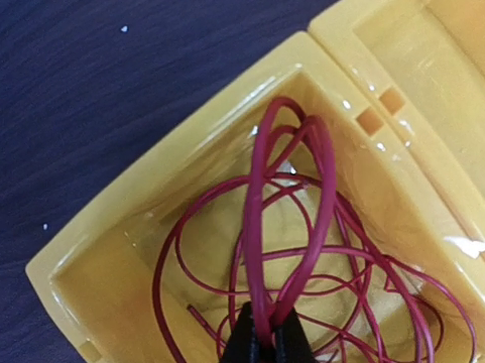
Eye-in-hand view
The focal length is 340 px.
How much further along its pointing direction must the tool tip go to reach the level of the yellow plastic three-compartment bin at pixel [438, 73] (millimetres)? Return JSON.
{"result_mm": 118}
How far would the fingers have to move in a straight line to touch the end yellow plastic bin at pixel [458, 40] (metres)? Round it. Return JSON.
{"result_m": 0.19}
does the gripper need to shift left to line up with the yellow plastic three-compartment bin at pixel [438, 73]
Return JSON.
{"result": false}
